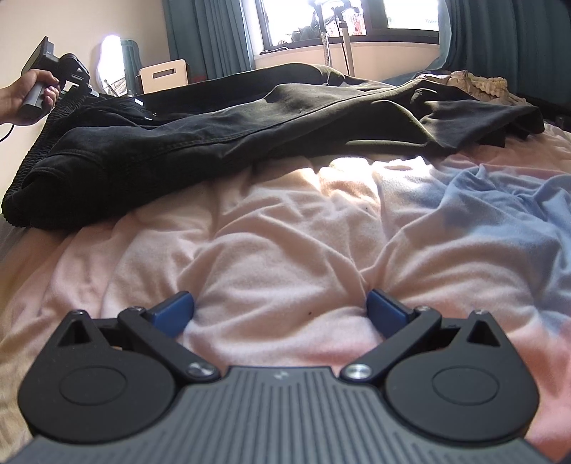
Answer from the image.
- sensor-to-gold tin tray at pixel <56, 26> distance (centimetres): No gold tin tray in this image
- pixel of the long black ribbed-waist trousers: <214, 136>
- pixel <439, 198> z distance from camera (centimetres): 19.3
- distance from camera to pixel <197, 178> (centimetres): 23.7
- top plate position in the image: Not in view
